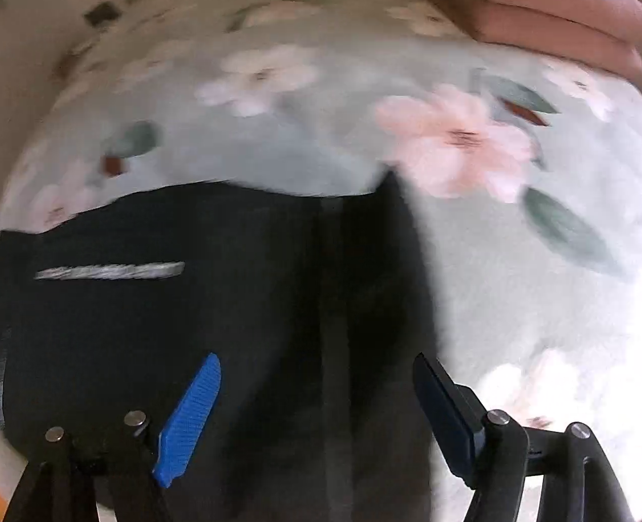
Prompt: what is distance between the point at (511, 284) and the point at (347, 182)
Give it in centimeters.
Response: Roughly 19.5 cm

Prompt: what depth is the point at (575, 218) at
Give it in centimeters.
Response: Roughly 27.6 cm

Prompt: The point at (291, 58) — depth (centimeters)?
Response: Roughly 43.0 cm

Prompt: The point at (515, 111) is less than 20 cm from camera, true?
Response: No

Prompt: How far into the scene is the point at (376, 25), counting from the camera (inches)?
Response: Roughly 18.1 in

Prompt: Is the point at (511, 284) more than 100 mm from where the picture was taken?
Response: Yes

